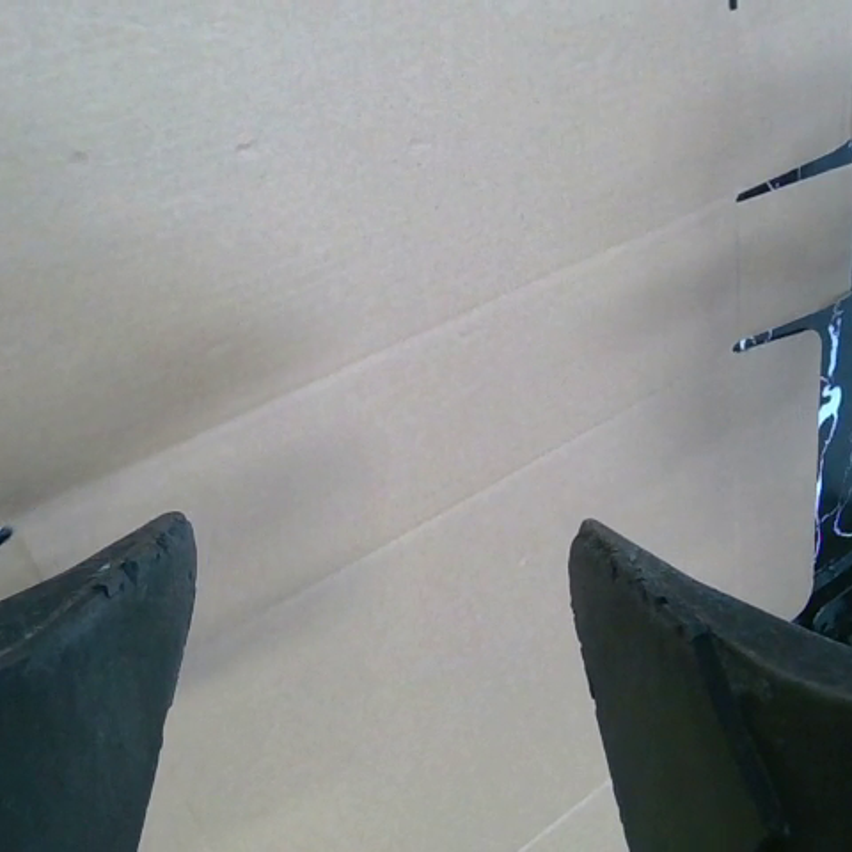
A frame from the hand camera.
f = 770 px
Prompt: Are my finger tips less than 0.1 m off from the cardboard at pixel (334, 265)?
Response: yes

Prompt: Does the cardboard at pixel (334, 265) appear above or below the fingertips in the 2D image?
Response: above

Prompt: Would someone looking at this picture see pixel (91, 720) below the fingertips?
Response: yes

